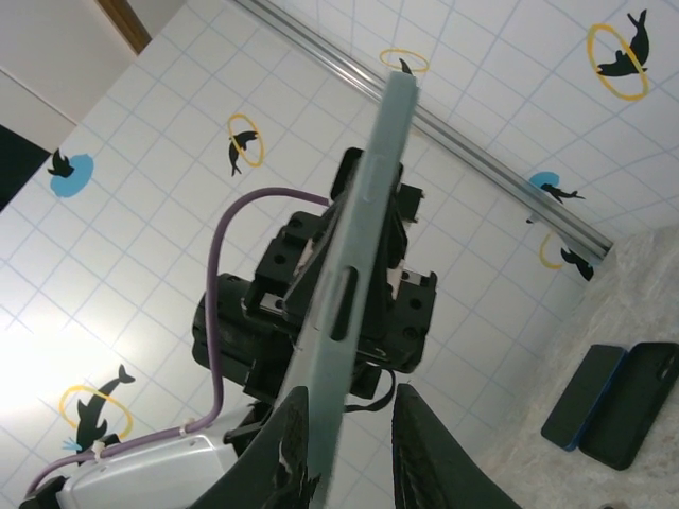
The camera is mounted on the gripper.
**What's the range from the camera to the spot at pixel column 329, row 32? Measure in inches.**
30.5in.

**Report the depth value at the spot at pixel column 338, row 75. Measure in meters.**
0.816m.

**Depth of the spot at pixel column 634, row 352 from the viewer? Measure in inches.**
19.3in.

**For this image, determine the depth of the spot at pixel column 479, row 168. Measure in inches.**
31.0in.

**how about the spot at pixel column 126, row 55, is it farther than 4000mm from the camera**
Nope.

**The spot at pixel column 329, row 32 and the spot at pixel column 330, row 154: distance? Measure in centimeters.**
22.5cm.

